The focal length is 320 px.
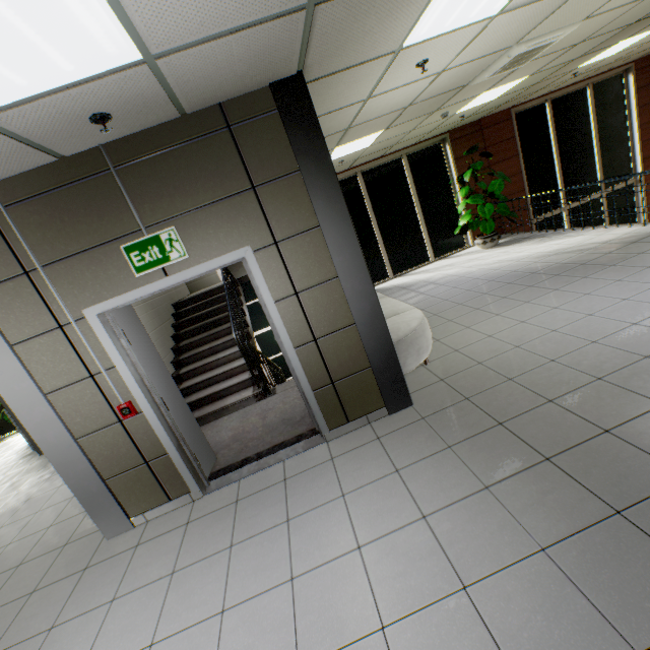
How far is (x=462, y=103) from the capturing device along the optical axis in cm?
619

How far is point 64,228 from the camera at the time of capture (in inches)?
105

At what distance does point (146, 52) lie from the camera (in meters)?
1.82

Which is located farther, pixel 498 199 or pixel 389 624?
pixel 498 199

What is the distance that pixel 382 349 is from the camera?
11.0 feet

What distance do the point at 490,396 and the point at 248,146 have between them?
3.22 meters

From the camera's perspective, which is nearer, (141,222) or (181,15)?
(181,15)

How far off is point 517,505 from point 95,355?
3.53m

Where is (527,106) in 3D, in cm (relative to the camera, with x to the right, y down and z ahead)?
(579, -626, 929)

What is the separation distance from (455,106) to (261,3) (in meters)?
5.81

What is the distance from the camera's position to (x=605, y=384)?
2822 mm

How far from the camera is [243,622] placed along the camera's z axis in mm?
2074

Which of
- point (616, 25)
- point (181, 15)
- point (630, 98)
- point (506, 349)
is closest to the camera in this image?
point (181, 15)

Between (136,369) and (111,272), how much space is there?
3.05 feet

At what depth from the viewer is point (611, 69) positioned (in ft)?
30.8

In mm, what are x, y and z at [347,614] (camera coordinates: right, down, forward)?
(133, 1693, 1897)

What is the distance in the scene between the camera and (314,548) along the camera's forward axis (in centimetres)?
237

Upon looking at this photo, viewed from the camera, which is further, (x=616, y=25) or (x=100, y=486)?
(x=616, y=25)

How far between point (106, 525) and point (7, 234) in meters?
2.85

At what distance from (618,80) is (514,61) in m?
8.72

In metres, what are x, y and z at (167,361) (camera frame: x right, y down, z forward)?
(-2.80, 0.64, 5.76)

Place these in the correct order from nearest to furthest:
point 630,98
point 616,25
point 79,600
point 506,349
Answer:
1. point 79,600
2. point 506,349
3. point 616,25
4. point 630,98

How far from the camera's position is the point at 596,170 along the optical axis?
33.4 feet
